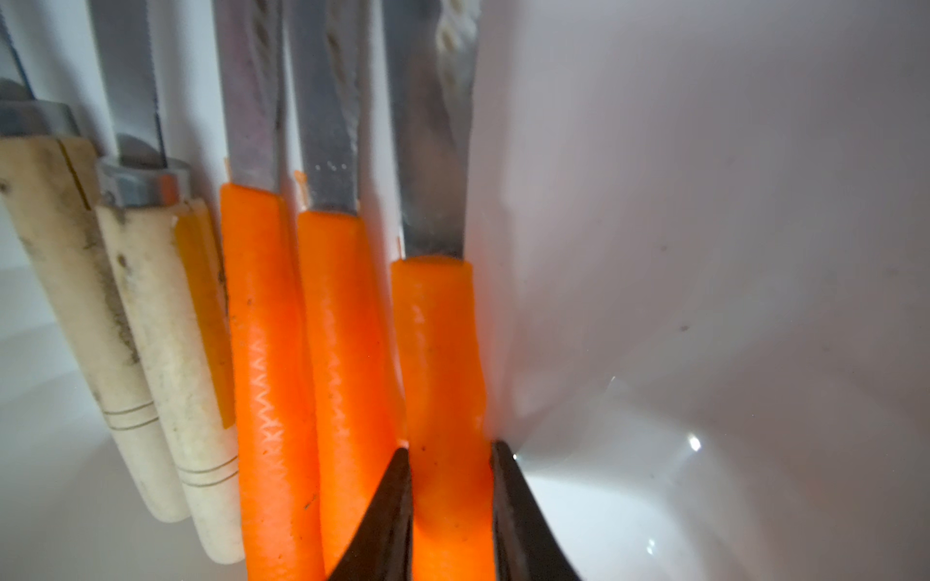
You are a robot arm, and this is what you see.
If paper is unrolled rightward across the image from beyond both, which of the grey-bladed small sickle located at (247,19) or the orange-handled sickle located at (431,281) vanishes under it first?

The grey-bladed small sickle.

If the orange-handled sickle located at (431,281) and the grey-bladed small sickle located at (247,19) traded places in a tray, with the grey-bladed small sickle located at (247,19) moving to where the orange-handled sickle located at (431,281) is, which way in the image would the grey-bladed small sickle located at (247,19) move, left or right?

Right.

